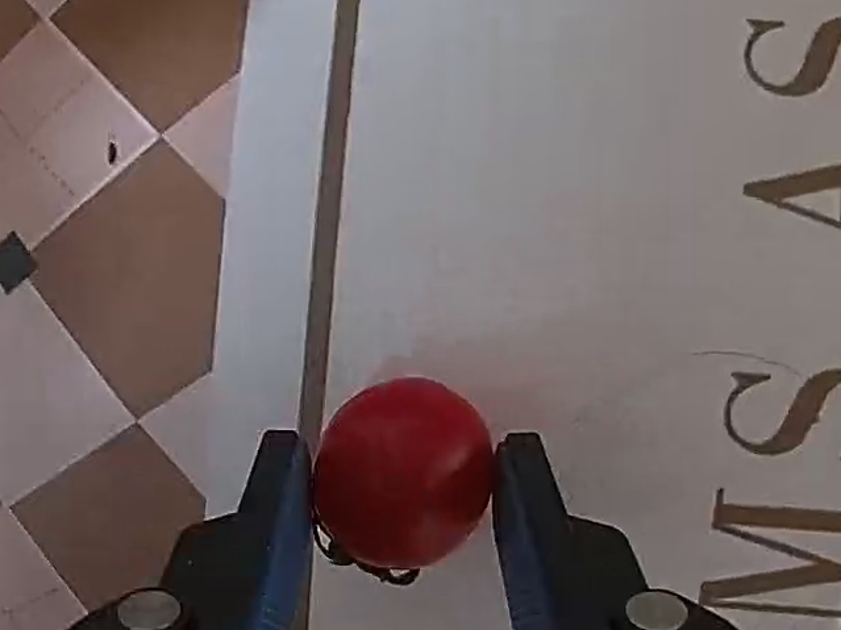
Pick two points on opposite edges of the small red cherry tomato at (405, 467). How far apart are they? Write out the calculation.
Real size ≈ 3.3 cm
Opposite edges: (368, 573), (436, 380)
Size in the image = sqrt((436 - 368)^2 + (573 - 380)^2) = 205 px
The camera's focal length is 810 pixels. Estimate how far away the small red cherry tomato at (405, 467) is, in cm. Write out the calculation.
Depth = focal length * real size / size in the image = 810 * 3.3 / 205 = 13.0 cm
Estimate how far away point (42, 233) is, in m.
0.174
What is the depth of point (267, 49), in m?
0.156
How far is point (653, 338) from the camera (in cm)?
12.8
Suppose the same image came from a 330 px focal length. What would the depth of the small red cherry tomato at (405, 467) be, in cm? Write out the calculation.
Depth = focal length * real size / size in the image = 330 * 3.3 / 205 = 5.3 cm
